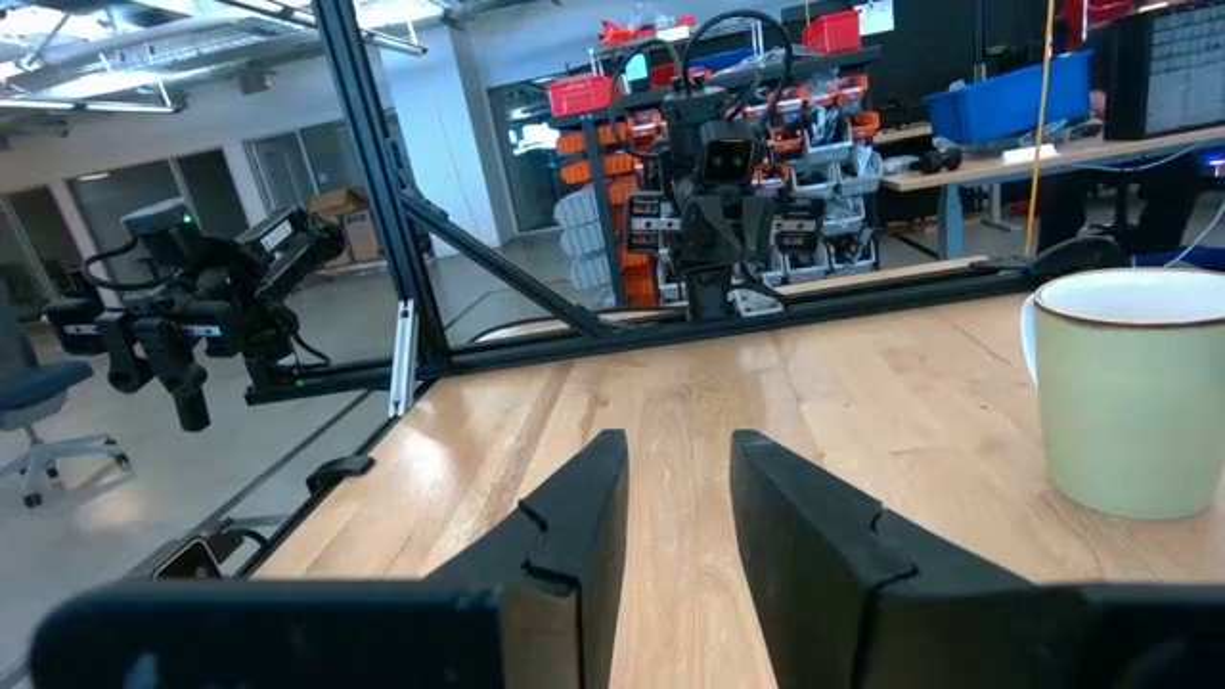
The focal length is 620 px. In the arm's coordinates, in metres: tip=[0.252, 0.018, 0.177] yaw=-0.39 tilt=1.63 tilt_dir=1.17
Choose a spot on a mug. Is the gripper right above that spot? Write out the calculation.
Mug: at (1134, 389)
Where the gripper would land: below the image
Gap right in the image ≈ 0.233 m
Gap up in the image ≈ 0.189 m
Image right, in the arm's axes = (cos(yaw), sin(yaw)) = (cos(-0.39), sin(-0.39)) = (0.925, -0.380)
Image up, in the arm's axes = (-sin(yaw), cos(yaw)) = (0.380, 0.925)
Move = gap right × image right + gap up × image up = 0.233 × (0.925, -0.380) + 0.189 × (0.380, 0.925) = (0.287, 0.086) m
New position = tip + move = (0.252, 0.018) + (0.287, 0.086) = (0.539, 0.104) m
Length of the move = √(0.287² + 0.086²) = 0.300 m
Lined up (within 0.02 m)? 0.300 ≥ 0.02, so no
